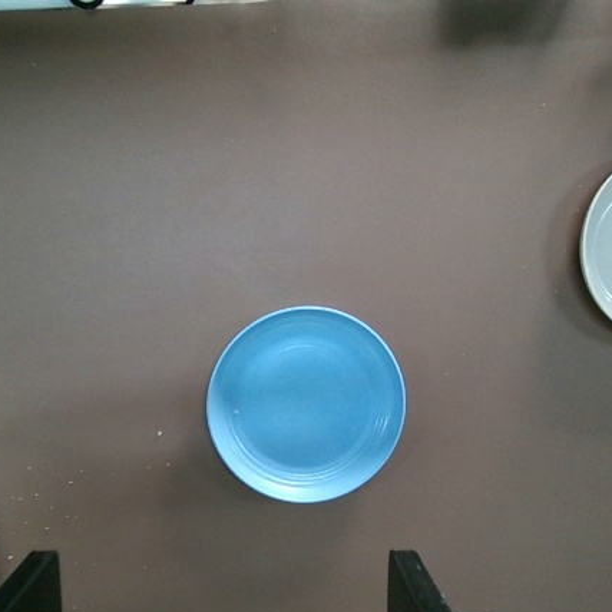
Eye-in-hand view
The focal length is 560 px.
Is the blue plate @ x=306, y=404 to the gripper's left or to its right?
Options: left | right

right

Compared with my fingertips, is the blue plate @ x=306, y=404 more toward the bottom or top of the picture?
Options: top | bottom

top

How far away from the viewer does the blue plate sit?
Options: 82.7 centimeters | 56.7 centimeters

56.7 centimeters

